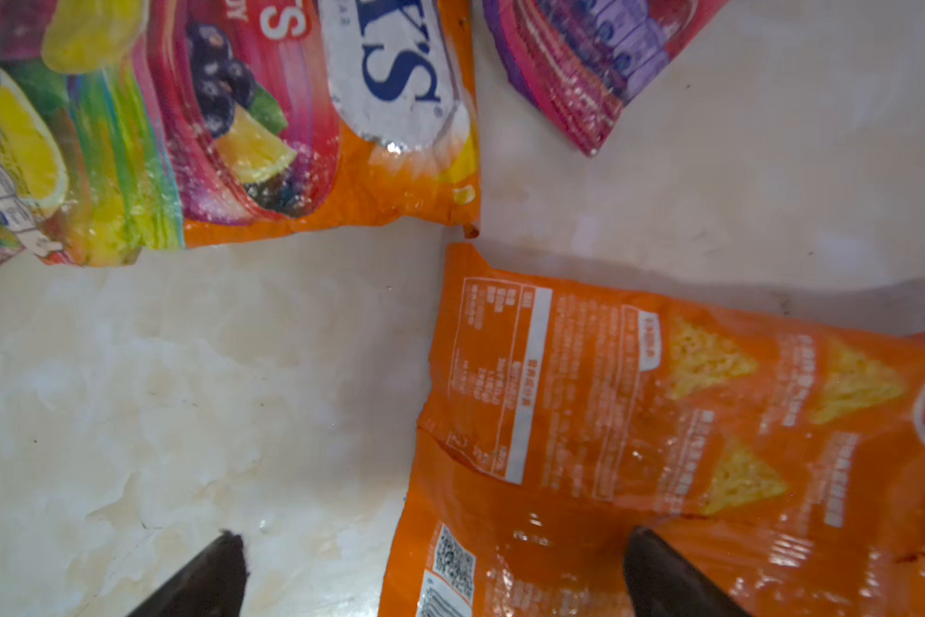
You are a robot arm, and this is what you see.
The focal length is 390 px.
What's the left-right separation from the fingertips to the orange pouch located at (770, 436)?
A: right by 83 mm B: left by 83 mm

A

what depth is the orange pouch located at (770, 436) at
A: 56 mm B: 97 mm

B

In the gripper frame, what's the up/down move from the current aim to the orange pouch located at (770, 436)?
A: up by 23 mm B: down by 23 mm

A

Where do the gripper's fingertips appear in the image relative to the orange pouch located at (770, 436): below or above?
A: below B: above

A

